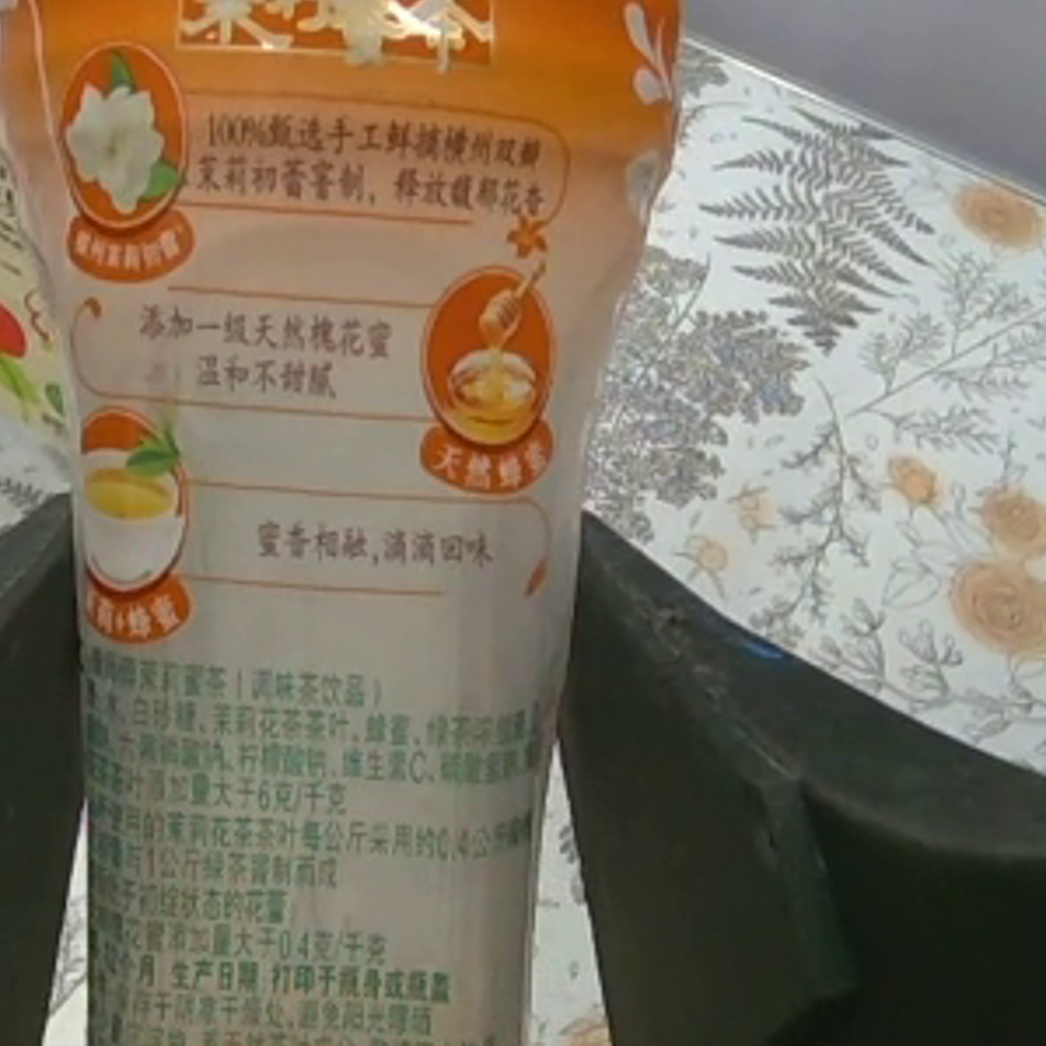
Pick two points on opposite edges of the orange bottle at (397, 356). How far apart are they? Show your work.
Actual size ≈ 4.3 cm
Edge pixels: (64, 356), (606, 356)
Apparent size = 606 − 64 = 542 px
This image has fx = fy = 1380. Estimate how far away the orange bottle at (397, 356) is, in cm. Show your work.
Distance from the camera = focal length × actual size ÷ apparent size = 1380 × 4.3 ÷ 542 = 10.9 cm
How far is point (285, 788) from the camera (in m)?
0.111
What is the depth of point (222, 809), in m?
0.112
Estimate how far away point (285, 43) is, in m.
0.096
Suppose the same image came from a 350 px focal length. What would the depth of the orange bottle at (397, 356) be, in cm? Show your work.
Distance from the camera = focal length × actual size ÷ apparent size = 350 × 4.3 ÷ 542 = 2.8 cm
